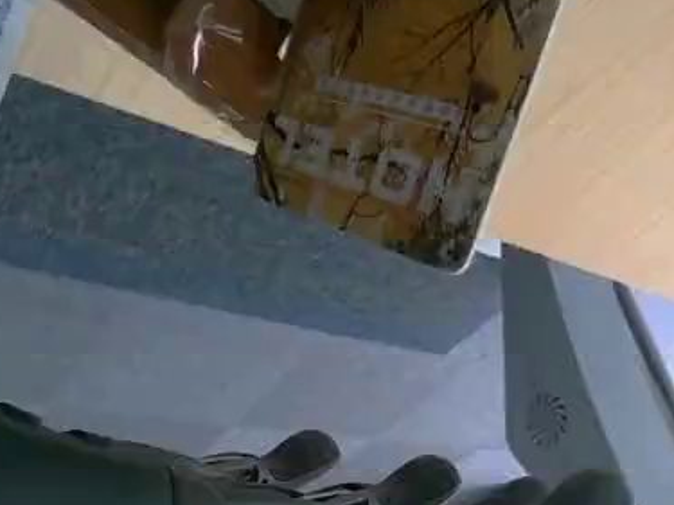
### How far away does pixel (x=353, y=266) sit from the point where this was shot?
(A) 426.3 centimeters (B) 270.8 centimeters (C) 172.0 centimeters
(C)

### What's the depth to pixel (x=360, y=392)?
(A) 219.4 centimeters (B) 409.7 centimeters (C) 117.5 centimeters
(A)

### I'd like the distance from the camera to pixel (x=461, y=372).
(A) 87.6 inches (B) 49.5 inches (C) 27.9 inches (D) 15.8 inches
(A)

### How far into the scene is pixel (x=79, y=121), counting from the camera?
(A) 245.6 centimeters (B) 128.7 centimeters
(B)

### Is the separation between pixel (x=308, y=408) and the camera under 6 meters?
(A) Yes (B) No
(A)

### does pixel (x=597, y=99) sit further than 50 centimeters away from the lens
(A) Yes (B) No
(B)

